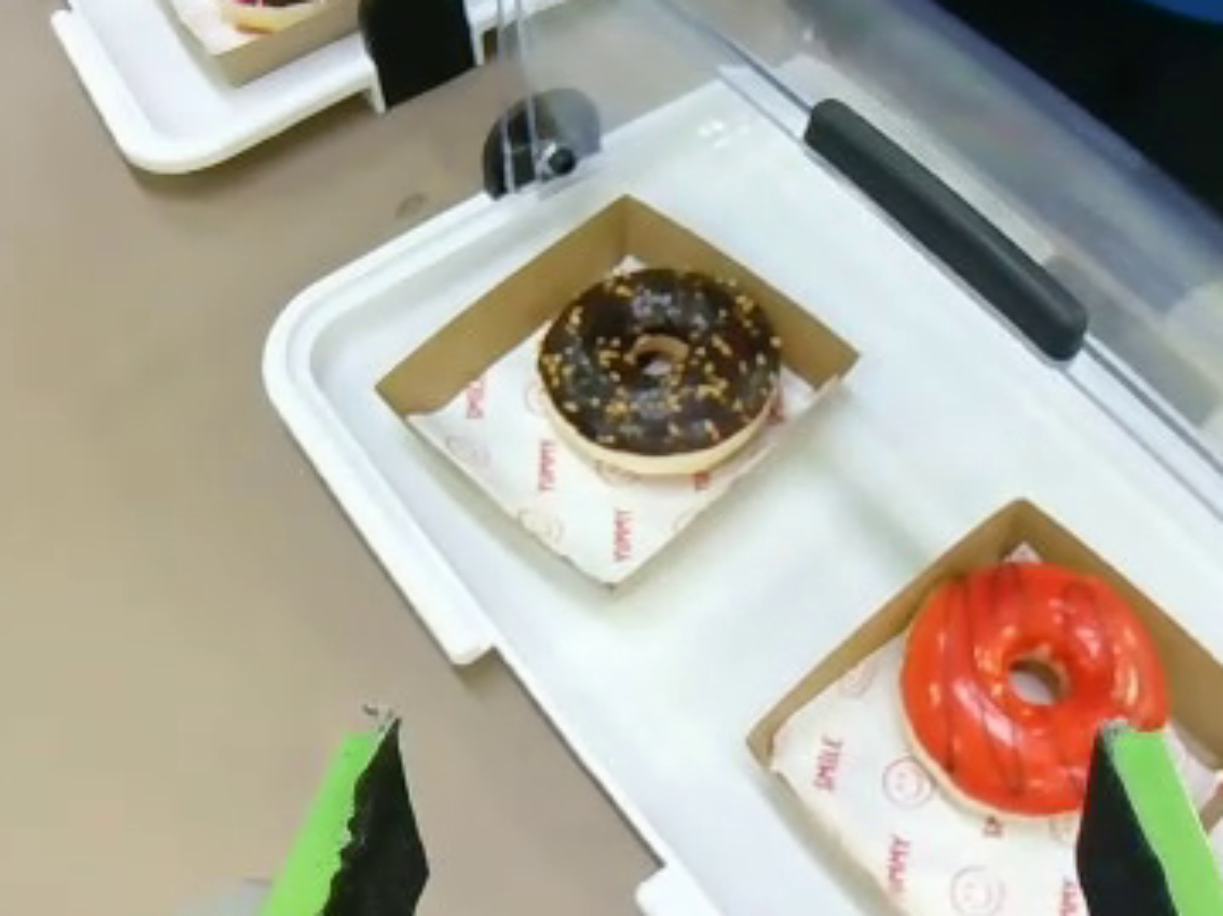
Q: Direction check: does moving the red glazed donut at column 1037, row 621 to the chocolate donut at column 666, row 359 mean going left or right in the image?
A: left
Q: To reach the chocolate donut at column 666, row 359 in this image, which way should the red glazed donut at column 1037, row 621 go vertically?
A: up
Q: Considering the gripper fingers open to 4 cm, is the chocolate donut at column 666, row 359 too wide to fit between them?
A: yes
